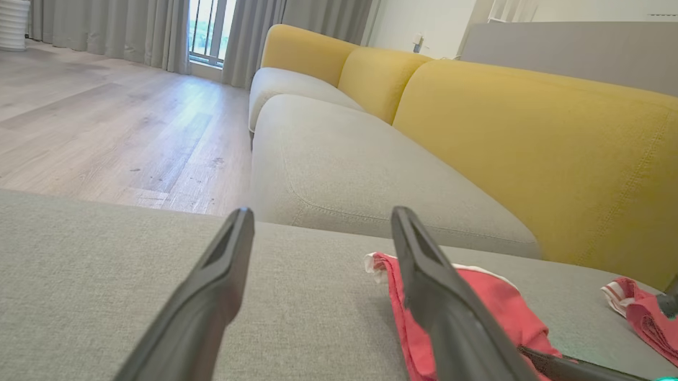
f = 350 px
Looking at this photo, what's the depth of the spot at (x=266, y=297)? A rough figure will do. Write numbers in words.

twenty-seven centimetres

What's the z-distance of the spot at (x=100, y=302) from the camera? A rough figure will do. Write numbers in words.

twenty-two centimetres

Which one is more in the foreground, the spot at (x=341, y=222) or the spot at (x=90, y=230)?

the spot at (x=90, y=230)

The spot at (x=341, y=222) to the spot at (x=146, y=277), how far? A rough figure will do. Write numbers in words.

thirty-six centimetres

